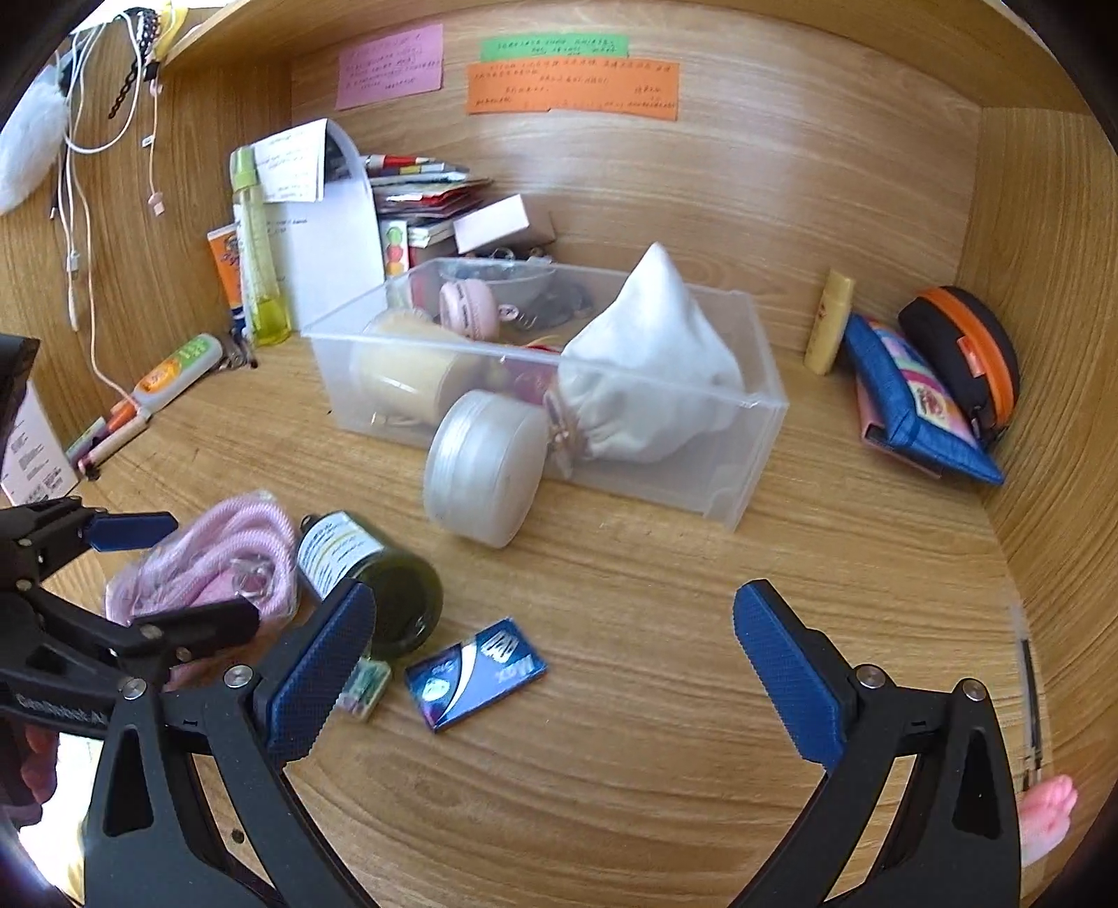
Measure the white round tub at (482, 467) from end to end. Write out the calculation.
Real span ≈ 6.0 cm
Endpoints: (458, 535), (510, 397)
Span in the image = √((510 − 458)² + (535 − 397)²) = 147 px
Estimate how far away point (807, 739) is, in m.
0.06
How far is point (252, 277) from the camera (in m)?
0.32
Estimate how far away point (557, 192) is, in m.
0.36
